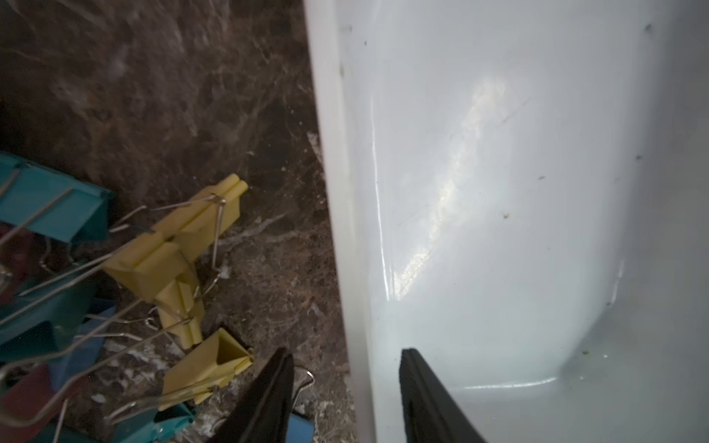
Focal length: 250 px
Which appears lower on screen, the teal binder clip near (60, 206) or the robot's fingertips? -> The robot's fingertips are lower in the 2D image.
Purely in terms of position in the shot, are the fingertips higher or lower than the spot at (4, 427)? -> The fingertips are higher in the shot.
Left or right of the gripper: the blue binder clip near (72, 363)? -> left
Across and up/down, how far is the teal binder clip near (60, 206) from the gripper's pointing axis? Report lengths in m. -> Move 0.129 meters left and 0.043 meters up.
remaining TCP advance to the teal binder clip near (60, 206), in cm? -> That'd be 4.0 centimeters.
